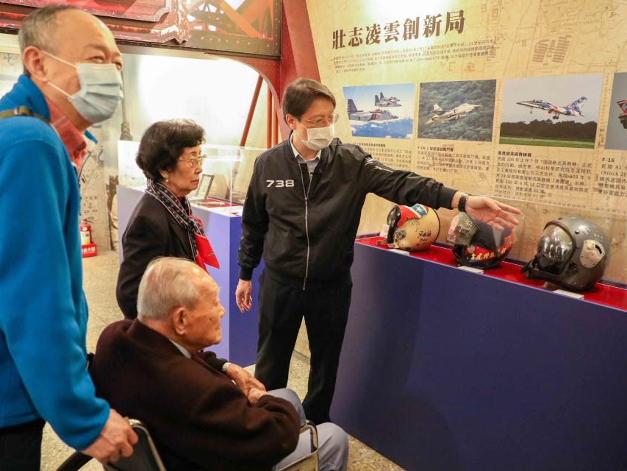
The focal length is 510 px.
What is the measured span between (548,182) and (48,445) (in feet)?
9.72

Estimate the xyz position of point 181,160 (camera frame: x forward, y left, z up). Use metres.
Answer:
(2.10, 0.55, 0.31)

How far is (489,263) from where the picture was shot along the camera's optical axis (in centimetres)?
237

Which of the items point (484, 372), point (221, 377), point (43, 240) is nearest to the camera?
point (43, 240)

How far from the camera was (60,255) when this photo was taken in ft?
3.51

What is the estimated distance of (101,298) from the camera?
5051 mm

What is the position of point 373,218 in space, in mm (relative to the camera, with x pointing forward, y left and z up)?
(3399, -404, 111)

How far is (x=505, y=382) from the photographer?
220 centimetres

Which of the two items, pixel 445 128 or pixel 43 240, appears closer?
pixel 43 240

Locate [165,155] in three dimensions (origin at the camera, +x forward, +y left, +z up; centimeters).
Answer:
(208, 61, 33)

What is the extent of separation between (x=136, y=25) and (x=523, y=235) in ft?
8.95

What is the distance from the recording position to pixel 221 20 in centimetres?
370

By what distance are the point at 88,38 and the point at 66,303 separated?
2.03 ft

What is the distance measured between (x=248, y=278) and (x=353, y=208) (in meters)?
0.75

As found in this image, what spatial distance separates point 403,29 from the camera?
9.96 ft

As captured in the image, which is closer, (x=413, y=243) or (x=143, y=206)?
(x=143, y=206)

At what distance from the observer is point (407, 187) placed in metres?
2.40

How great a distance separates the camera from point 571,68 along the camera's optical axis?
2341 mm

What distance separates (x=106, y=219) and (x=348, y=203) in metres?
5.42

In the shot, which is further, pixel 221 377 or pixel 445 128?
pixel 445 128

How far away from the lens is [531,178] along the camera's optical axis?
8.34 ft

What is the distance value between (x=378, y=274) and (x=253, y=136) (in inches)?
93.4

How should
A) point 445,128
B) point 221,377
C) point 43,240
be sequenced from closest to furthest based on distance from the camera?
point 43,240 → point 221,377 → point 445,128
